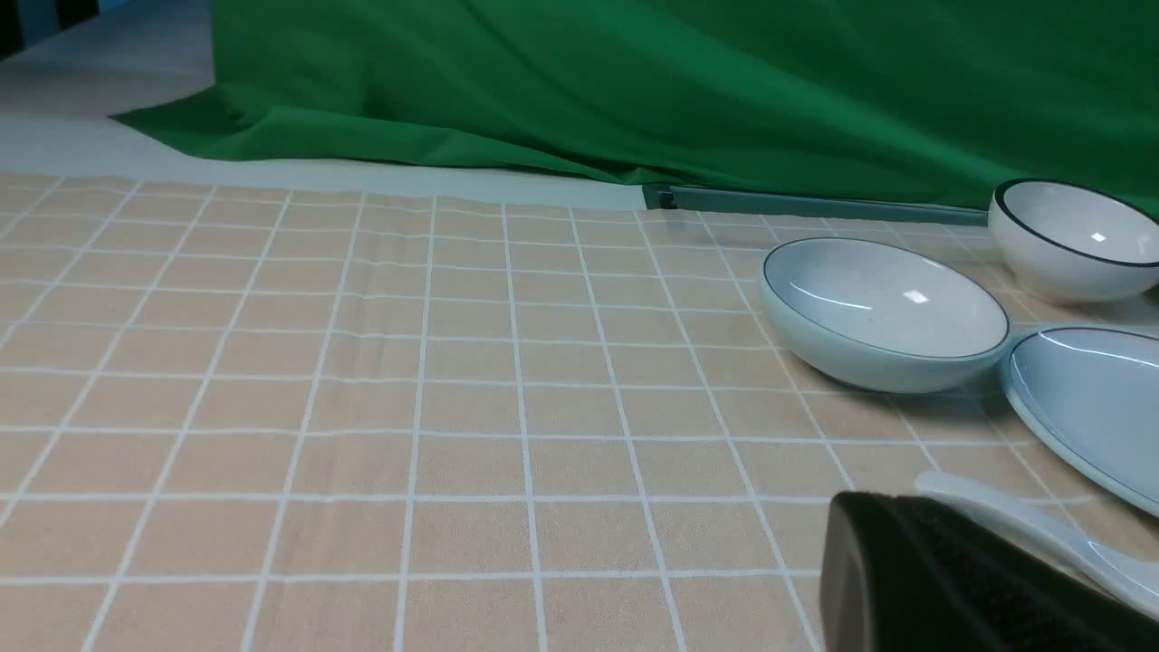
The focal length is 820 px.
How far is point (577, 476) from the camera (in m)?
0.349
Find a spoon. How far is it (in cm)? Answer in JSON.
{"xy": [1041, 534], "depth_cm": 35.0}
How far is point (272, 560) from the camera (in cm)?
29.4
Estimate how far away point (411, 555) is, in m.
0.303
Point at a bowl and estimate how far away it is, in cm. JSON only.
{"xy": [883, 311], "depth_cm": 49.3}
